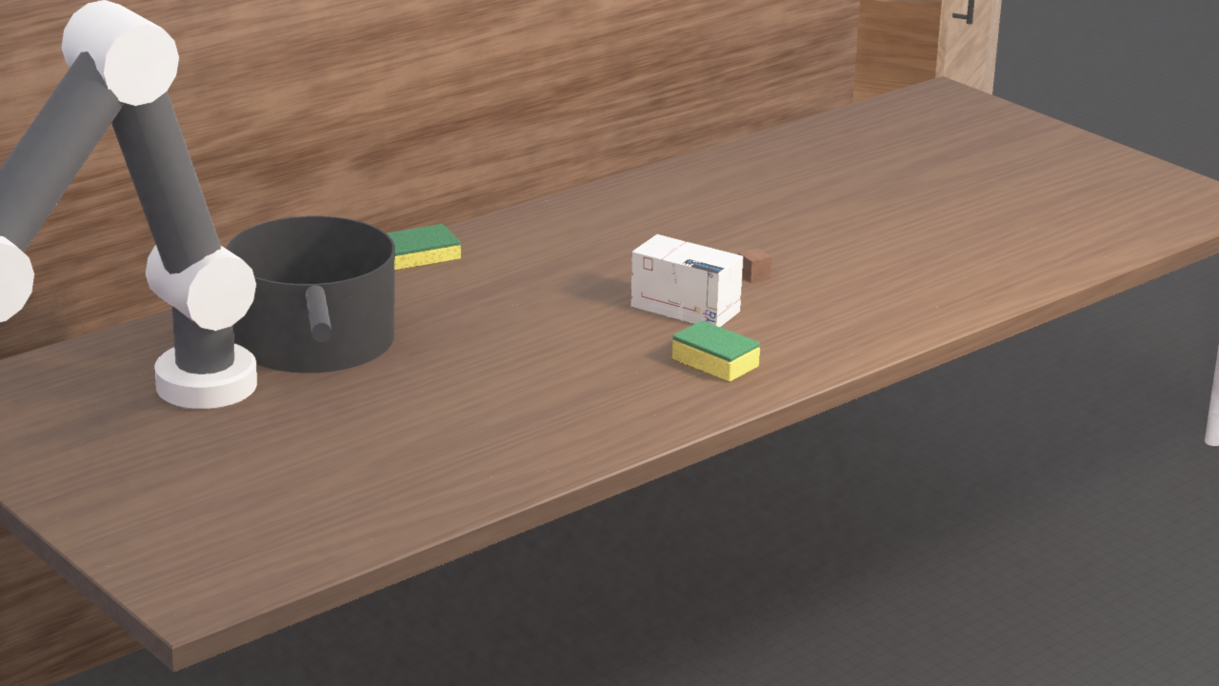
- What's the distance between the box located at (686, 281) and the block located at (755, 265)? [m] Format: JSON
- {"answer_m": 0.15}
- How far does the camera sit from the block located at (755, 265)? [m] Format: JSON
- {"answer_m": 3.11}
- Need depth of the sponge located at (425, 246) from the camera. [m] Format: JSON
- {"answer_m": 3.14}
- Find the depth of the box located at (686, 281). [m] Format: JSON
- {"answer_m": 2.99}
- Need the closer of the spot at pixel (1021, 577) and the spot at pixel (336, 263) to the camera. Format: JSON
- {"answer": "spot at pixel (336, 263)"}
